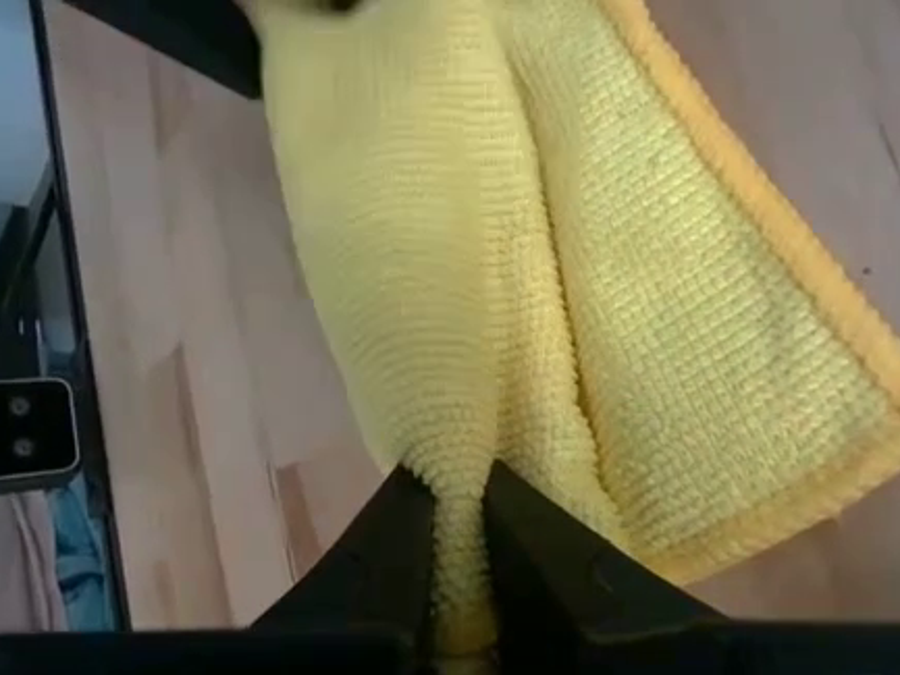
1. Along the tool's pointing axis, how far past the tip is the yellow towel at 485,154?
2.3 cm
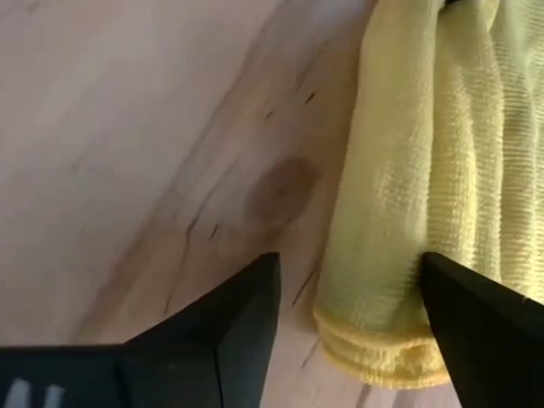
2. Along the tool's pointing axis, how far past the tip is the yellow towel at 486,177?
1.9 cm
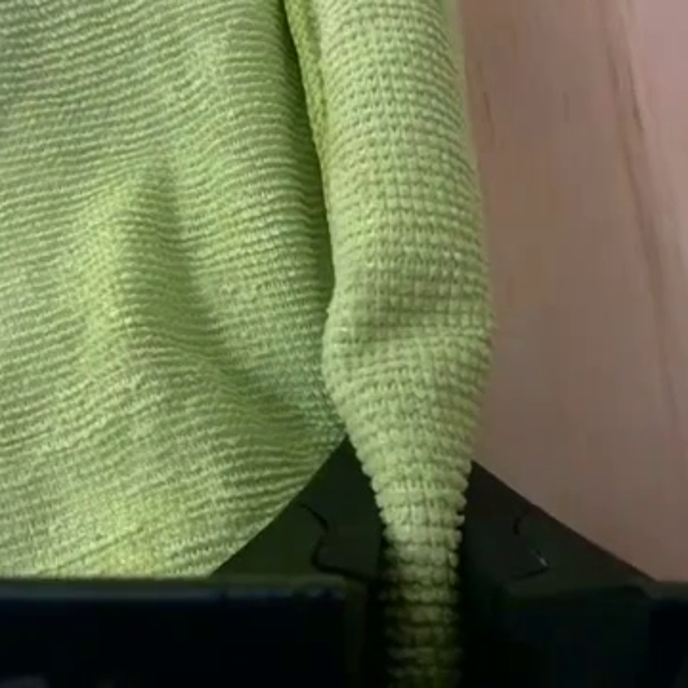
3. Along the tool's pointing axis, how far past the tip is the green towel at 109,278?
0.7 cm
